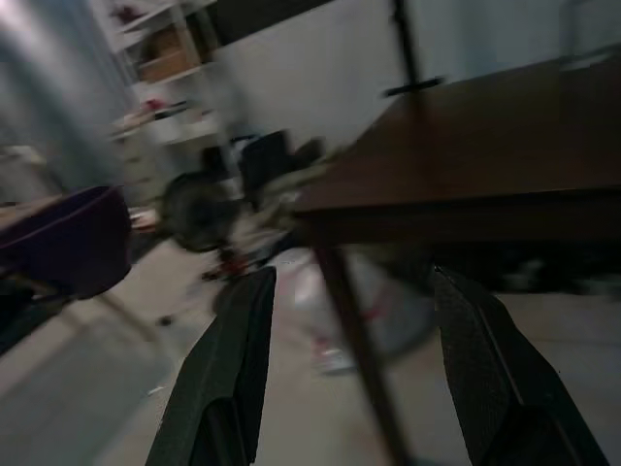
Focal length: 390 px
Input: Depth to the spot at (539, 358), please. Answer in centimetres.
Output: about 8.0 cm
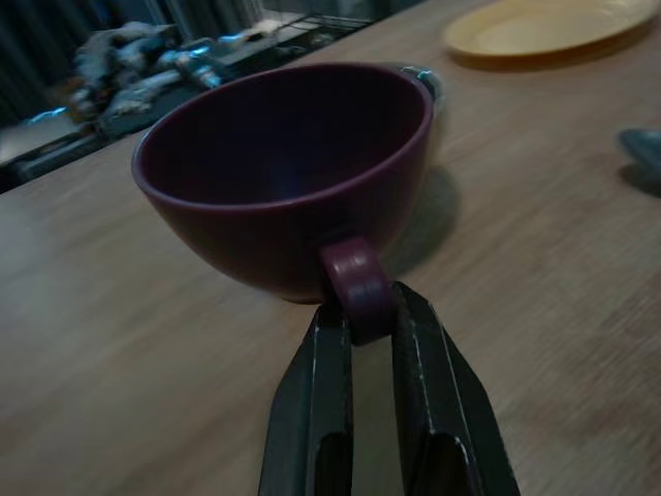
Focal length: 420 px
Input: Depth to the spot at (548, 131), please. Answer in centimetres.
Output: about 28.7 cm
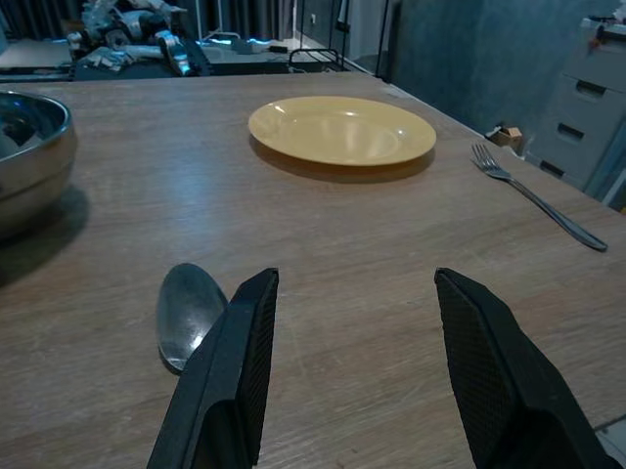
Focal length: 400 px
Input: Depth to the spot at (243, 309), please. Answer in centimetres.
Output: about 8.3 cm
